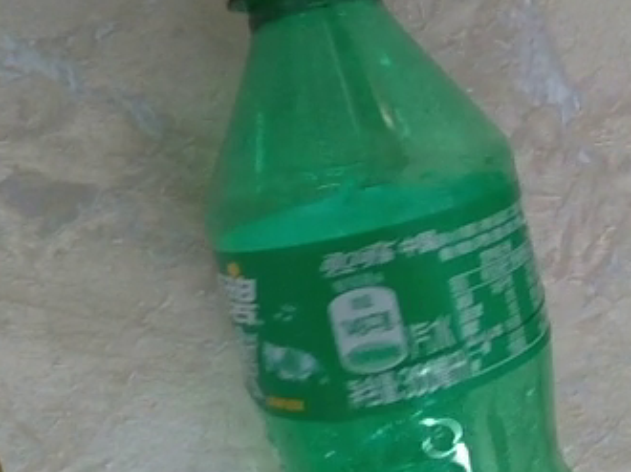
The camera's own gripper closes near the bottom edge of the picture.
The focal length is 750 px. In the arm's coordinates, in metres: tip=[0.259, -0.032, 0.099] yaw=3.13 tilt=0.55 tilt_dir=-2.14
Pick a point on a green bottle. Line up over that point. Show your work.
Green bottle: at (387, 371)
Spot straight below the gripper: (301, 404)
Error right in the picture ≈ 0.013 m
Error up in the picture ≈ 0.005 m
Picture right, in the arm's axes = (cos(yaw), sin(yaw)) = (cos(3.13), sin(3.13)) = (-1.000, 0.012)
Picture up, in the arm's axes = (-sin(yaw), cos(yaw)) = (-0.012, -1.000)
Move = error right × picture right + error up × picture up = 0.013 × (-1.000, 0.012) + 0.005 × (-0.012, -1.000) = (-0.013, -0.005) m
Goal = tip + move = (0.259, -0.032) + (-0.013, -0.005) = (0.246, -0.037) m
Length of the move = √((-0.013)² + (-0.005)²) = 0.014 m
Lined up to begin with (within 0.02 m)? 0.014 < 0.02, so yes
